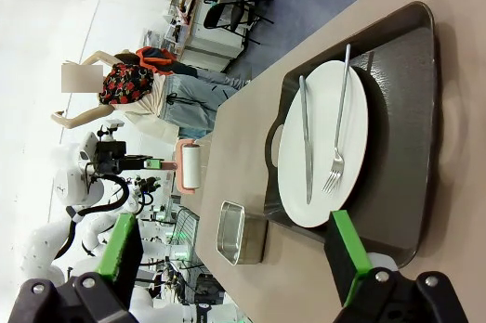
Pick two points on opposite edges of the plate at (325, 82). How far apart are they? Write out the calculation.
Actual span: about 25.3 cm
Opposite edges: (306, 227), (339, 61)
Apparent span = sqrt((339 - 306)^2 + (227 - 61)^2) = 169 px
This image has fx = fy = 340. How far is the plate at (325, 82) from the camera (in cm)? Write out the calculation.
Distance from the camera = focal length * actual span / apparent span = 340 * 25.3 / 169 = 50.9 cm
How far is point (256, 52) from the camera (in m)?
3.68
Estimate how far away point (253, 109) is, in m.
0.92
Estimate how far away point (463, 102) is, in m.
0.28
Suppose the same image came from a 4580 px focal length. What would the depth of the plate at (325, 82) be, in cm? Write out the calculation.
Distance from the camera = focal length * actual span / apparent span = 4580 * 25.3 / 169 = 685.6 cm
